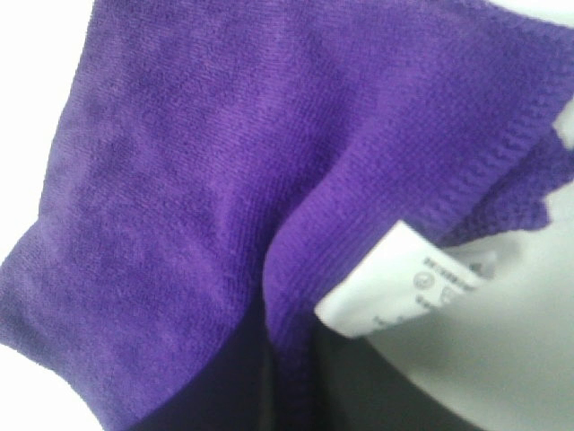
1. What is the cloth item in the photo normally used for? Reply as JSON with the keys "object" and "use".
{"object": "towel", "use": "drying or wiping things"}
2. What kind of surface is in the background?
It is a plain white or pale grey surface.
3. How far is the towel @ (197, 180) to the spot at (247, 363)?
6.9 cm
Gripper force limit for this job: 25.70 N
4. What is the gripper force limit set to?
25.70 N
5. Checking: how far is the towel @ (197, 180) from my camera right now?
13.5 cm
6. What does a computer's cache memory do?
It keeps often-used data close at hand so the processor can get it faster.
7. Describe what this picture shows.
A close view of a folded purple cloth with a white label sticking out, lying on a pale surface.
